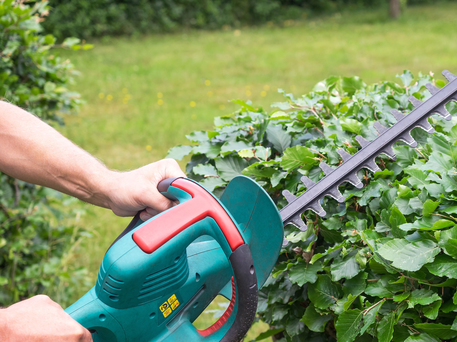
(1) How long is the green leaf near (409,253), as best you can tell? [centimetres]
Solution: 7.4cm or so.
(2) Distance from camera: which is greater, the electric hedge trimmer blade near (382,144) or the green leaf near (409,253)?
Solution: The electric hedge trimmer blade is farther.
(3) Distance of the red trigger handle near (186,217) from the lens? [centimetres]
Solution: 82.5cm, roughly.
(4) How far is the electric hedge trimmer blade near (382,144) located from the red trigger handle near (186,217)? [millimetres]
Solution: About 350mm.
